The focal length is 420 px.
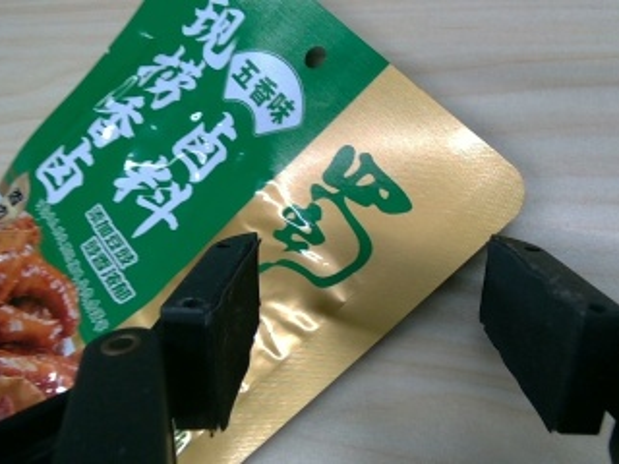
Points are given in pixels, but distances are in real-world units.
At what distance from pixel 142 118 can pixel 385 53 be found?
0.09m

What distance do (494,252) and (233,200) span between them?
85 mm

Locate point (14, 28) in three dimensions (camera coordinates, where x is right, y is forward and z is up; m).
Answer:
(-0.149, 0.220, 0.104)

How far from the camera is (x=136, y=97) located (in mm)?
165

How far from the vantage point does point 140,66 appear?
0.555 ft

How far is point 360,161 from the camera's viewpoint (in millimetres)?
130

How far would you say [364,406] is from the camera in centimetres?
11.7

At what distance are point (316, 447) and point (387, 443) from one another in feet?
0.07

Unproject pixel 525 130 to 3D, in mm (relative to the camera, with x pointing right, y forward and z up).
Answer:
(64, 121, 30)

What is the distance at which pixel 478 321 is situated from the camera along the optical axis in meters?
0.12

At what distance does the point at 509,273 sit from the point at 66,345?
139mm

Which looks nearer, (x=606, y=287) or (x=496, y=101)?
(x=606, y=287)

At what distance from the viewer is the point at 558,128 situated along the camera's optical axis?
4.63 inches

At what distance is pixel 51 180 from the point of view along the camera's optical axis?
16.6 centimetres

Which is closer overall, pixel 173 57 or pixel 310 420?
pixel 310 420

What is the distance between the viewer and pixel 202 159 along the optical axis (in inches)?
5.89

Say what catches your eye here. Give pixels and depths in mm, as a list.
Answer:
- packet (211, 153): 149 mm

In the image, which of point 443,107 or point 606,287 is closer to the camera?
point 606,287
